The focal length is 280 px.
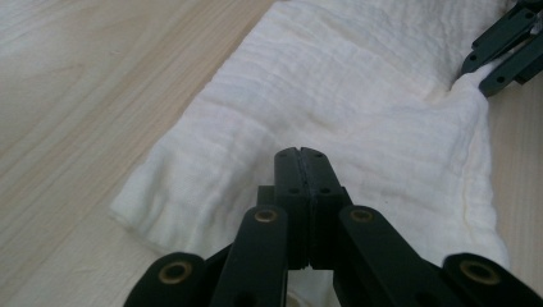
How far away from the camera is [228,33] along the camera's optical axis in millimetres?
148

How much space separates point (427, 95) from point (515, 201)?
0.070 metres

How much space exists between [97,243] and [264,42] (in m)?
0.115

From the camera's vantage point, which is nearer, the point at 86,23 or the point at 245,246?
the point at 245,246

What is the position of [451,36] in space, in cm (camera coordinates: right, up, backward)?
(12.0, 7.8, -18.4)

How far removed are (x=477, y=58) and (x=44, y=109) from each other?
21.1 centimetres

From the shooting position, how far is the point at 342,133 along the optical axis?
131 millimetres

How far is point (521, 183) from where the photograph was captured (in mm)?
145

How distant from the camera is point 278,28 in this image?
14.6cm

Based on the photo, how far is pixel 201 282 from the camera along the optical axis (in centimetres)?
5.6

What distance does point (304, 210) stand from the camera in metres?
0.078

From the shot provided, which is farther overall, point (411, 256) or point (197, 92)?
point (197, 92)

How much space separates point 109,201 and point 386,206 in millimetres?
103

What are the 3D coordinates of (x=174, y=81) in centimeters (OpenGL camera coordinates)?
(-4.5, 3.4, -12.8)

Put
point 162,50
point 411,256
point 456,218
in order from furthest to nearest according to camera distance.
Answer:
1. point 162,50
2. point 456,218
3. point 411,256

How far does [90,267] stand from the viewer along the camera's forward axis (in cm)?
9.1

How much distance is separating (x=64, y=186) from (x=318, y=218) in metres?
0.091

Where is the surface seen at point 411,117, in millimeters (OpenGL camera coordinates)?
(75, 20, -149)

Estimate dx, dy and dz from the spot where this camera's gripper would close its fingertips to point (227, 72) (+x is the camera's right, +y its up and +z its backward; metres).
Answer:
(-0.030, 0.046, -0.017)

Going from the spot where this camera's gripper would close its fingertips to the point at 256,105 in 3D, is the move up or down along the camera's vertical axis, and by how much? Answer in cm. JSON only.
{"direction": "up", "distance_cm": 2.7}

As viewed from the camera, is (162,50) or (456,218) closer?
(456,218)

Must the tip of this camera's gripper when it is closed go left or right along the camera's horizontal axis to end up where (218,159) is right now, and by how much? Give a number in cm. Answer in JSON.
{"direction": "left", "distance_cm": 2.7}

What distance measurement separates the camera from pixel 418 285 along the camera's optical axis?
51 millimetres

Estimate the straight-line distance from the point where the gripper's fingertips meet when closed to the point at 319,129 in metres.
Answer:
0.026

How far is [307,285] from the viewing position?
0.085 meters

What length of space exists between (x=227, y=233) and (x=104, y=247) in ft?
0.145

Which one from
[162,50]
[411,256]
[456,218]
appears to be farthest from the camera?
[162,50]
